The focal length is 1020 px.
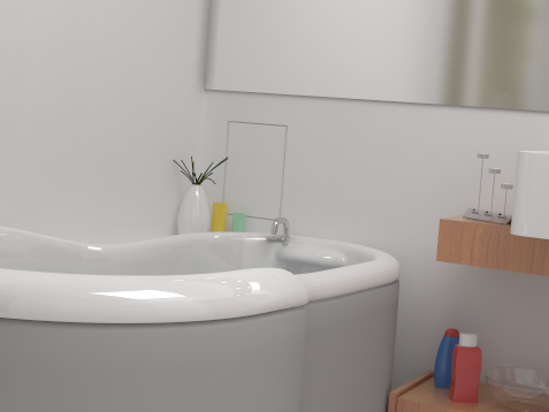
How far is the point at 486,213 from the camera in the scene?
2987mm

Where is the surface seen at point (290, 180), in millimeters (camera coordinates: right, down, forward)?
(56, -90, 3539)

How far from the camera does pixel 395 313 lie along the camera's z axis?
9.99 ft

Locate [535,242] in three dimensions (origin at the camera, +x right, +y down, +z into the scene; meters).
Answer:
(0.72, 0.10, 2.80)

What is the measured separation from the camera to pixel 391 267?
299 cm

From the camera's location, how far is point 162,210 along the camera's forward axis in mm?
3524

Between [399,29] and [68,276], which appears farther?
[399,29]

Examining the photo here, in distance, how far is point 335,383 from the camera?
2723 mm

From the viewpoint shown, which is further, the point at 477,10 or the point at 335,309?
the point at 477,10

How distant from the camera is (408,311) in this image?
3.36m

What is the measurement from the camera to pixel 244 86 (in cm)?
360

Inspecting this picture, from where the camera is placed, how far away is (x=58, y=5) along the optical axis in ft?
9.59

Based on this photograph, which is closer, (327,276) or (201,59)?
(327,276)

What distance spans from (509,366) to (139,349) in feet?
5.62

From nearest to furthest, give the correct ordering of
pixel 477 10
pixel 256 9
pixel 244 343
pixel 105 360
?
pixel 105 360 < pixel 244 343 < pixel 477 10 < pixel 256 9

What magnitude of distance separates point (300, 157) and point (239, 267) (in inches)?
17.5

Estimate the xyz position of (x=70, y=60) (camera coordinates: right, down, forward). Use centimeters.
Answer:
(-60, -43, 300)

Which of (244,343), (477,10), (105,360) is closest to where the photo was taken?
(105,360)

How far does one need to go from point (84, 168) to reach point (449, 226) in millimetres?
1111

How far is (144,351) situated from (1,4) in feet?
4.25

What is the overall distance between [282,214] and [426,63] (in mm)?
727

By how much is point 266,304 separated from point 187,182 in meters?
1.68

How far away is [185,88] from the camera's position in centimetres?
357
